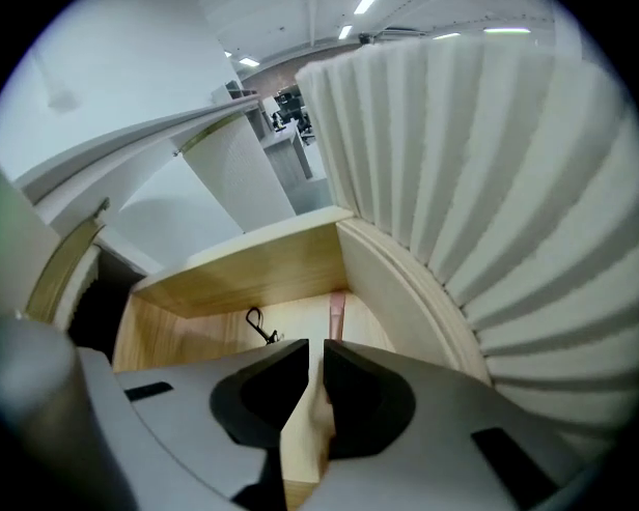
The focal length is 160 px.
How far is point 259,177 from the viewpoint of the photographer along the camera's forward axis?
0.56m

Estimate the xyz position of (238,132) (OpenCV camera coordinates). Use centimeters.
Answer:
(-25.6, -39.6, 39.9)

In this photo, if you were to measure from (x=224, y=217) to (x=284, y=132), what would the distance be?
3.455 feet

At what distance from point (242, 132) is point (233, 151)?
2.80 inches

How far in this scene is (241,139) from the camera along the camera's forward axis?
0.42m

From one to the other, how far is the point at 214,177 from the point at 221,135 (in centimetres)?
14.9

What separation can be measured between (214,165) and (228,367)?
0.59 meters

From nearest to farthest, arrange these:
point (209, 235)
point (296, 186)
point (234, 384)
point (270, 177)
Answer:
1. point (234, 384)
2. point (270, 177)
3. point (209, 235)
4. point (296, 186)

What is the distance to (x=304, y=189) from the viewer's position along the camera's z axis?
54.42 inches

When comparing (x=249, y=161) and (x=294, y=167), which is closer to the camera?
(x=249, y=161)

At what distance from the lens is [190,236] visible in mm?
640

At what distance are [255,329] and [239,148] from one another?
0.55 m

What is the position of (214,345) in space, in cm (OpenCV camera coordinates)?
(-13.4, 11.4, 16.0)

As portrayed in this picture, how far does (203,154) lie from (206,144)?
36 mm

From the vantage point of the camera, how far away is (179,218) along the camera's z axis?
588 mm

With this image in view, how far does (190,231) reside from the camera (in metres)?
0.64

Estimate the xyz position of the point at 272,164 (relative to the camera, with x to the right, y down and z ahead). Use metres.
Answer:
(-0.408, -0.800, 1.245)

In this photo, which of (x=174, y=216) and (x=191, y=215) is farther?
(x=191, y=215)

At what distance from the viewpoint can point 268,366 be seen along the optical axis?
64mm

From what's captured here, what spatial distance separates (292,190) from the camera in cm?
143.4

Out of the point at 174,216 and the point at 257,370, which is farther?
the point at 174,216

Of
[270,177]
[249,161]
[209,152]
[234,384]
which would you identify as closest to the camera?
[234,384]

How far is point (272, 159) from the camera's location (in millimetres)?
1203
